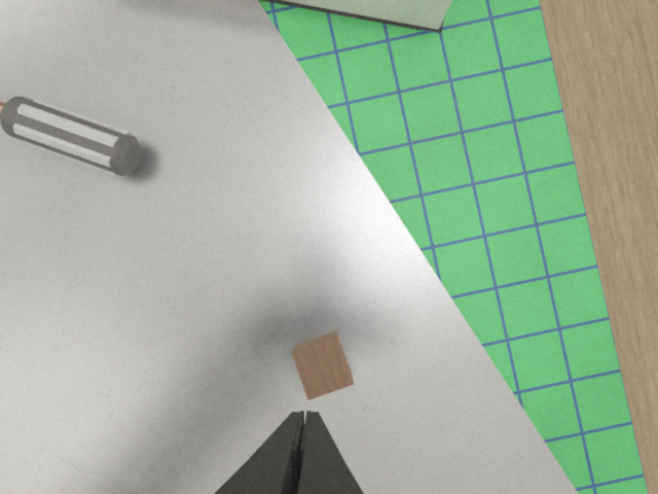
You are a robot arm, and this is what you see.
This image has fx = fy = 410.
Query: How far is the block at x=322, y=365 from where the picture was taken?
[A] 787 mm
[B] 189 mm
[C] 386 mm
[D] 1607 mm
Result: [B]
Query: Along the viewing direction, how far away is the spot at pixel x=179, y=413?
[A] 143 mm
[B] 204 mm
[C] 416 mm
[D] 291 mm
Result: [B]
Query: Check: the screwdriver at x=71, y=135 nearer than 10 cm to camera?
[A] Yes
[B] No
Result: [B]
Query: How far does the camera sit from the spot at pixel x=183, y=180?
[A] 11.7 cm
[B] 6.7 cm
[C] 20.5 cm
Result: [C]
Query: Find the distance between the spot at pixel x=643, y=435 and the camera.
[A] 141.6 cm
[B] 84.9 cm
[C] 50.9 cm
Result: [B]
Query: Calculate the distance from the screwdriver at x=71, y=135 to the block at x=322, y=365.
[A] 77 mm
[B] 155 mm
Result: [B]
